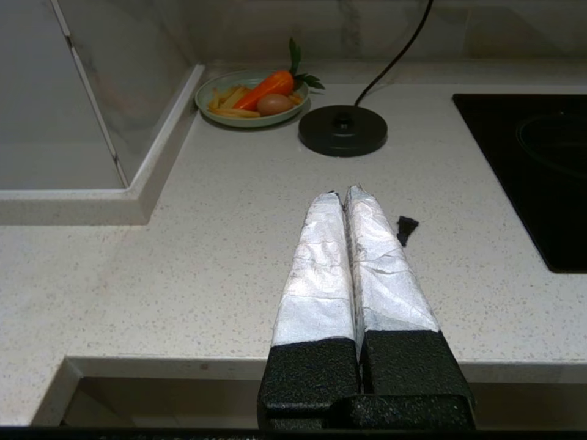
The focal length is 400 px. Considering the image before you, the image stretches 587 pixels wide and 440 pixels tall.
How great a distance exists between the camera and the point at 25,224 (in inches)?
19.67

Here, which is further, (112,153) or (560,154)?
(560,154)

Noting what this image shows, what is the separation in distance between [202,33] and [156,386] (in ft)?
2.016

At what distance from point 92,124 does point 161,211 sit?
13.4 cm

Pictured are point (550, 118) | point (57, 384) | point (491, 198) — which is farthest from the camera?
point (550, 118)

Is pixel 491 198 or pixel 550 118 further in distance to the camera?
pixel 550 118

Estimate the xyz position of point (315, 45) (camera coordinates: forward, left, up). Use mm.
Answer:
(759, -41, 330)

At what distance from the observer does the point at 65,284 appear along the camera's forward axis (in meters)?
0.429

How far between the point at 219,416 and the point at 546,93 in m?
0.773

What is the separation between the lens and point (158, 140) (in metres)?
0.565

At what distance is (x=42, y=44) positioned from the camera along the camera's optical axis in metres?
0.369

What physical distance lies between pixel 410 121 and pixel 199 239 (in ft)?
1.344

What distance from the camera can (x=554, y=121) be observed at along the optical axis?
2.133 feet

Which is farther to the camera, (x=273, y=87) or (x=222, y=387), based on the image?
(x=273, y=87)

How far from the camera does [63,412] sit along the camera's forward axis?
0.365m

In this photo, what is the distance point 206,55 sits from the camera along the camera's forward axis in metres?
0.778

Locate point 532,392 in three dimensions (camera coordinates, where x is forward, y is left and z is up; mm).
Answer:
(389, -239, -173)

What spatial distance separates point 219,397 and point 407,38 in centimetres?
68.0

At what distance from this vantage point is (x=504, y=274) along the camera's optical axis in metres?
0.422

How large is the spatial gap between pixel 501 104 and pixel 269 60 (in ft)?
1.426

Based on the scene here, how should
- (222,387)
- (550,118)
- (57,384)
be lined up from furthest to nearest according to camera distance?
1. (550,118)
2. (222,387)
3. (57,384)

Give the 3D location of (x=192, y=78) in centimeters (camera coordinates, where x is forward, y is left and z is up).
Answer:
(72.8, 18.1, 25.4)

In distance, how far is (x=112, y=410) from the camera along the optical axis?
1.524 feet
